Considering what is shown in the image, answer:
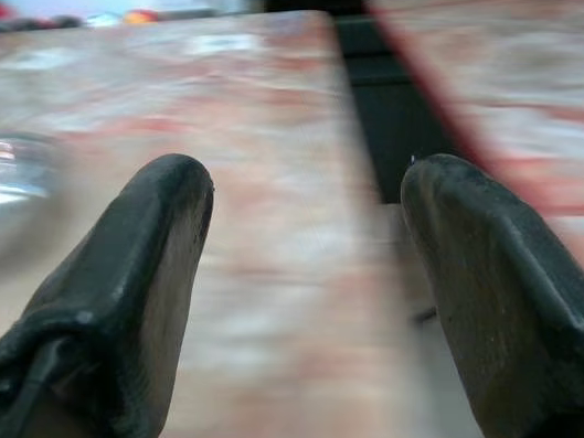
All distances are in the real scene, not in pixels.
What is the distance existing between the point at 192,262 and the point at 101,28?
1.004 meters

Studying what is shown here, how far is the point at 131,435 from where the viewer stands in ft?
0.205

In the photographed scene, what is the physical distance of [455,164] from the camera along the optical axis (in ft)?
0.282

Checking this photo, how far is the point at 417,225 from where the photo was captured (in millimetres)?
94

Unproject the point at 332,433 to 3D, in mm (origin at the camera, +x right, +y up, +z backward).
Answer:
(16, -83, -169)

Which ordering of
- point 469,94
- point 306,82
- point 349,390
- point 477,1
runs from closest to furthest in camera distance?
point 349,390, point 469,94, point 306,82, point 477,1

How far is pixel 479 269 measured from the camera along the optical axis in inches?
2.66

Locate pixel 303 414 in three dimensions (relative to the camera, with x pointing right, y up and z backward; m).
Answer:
(0.004, -0.079, -0.176)

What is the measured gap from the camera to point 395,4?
0.870 m

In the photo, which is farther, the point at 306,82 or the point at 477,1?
the point at 477,1

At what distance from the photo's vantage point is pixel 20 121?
1.604 feet

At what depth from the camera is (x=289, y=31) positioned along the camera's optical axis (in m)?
0.803

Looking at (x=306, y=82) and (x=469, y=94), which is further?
(x=306, y=82)

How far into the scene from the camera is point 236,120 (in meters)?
0.446

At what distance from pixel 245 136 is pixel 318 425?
29.2 centimetres

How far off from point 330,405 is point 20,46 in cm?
96.4

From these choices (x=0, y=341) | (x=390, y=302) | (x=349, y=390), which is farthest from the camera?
(x=390, y=302)

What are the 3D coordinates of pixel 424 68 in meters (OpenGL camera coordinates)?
(0.147, 0.168, -0.493)

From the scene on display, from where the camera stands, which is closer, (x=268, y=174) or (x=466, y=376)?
(x=466, y=376)

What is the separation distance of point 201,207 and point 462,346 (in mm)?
57

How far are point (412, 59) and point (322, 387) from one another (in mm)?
452

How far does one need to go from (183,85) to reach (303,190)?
30.5 centimetres

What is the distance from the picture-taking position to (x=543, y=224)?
66 millimetres
